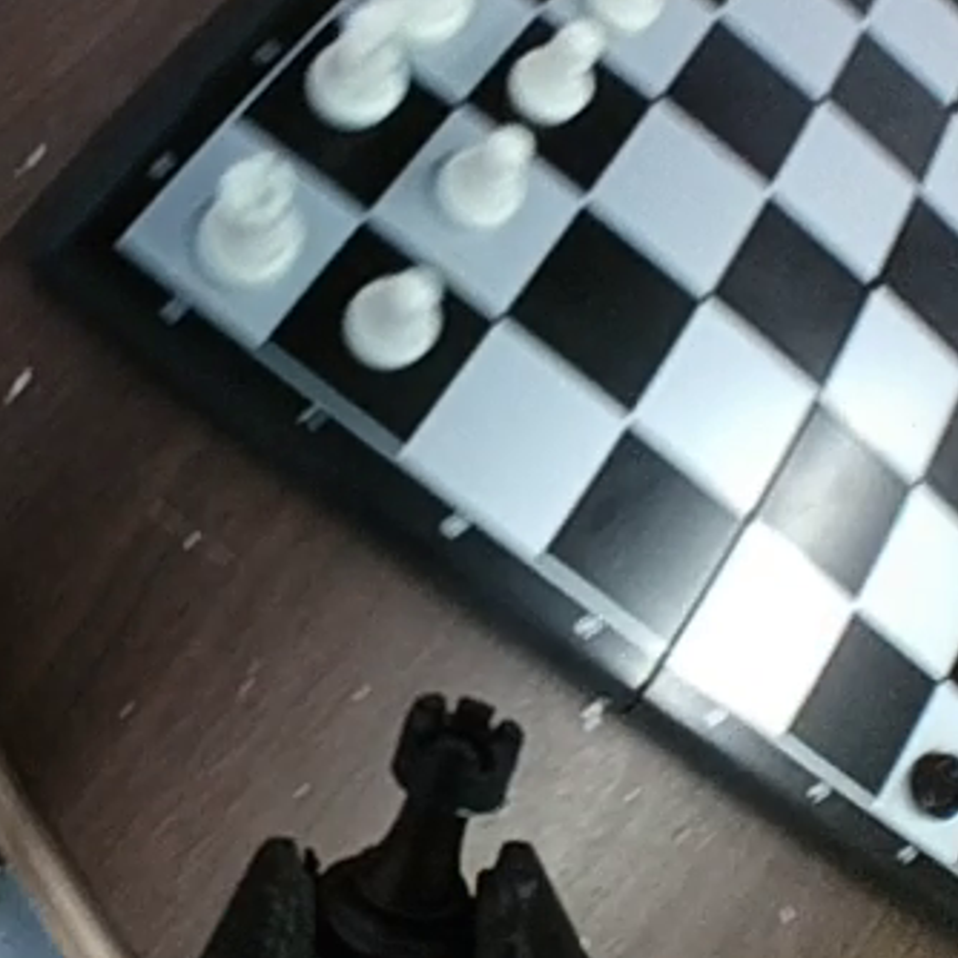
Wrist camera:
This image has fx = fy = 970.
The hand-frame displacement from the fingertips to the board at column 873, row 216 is 11 centimetres to the right, 4 centimetres up and 14 centimetres forward.
